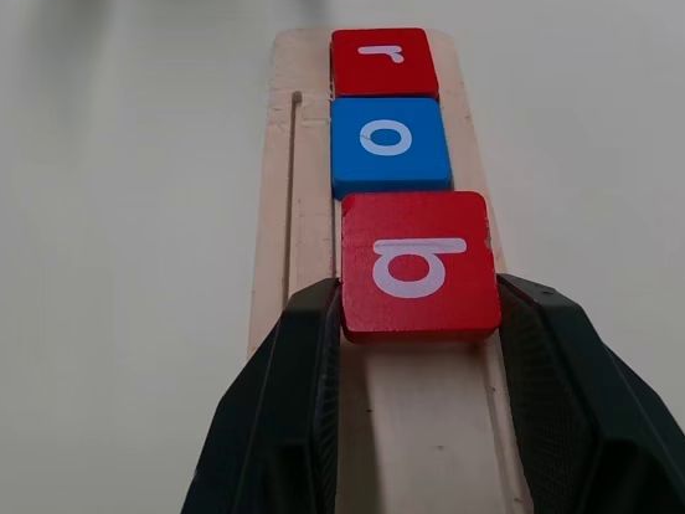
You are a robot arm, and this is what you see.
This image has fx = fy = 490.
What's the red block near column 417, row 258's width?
3.0 centimetres.
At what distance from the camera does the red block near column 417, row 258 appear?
9.9 centimetres.
